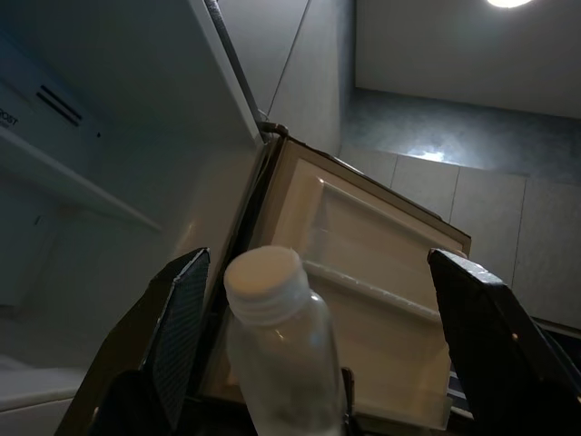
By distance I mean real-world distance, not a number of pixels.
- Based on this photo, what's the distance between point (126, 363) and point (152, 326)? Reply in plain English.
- They're about 0.8 cm apart.
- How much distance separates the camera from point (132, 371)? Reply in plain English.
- Its depth is about 6.3 cm.
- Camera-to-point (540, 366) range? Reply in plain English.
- I'd say 6.3 cm.
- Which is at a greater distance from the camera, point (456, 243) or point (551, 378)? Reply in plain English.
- Farther: point (456, 243)
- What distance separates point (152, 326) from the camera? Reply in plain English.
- Depth: 7.0 cm.
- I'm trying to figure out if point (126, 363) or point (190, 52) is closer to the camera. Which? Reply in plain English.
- Looks like point (126, 363).
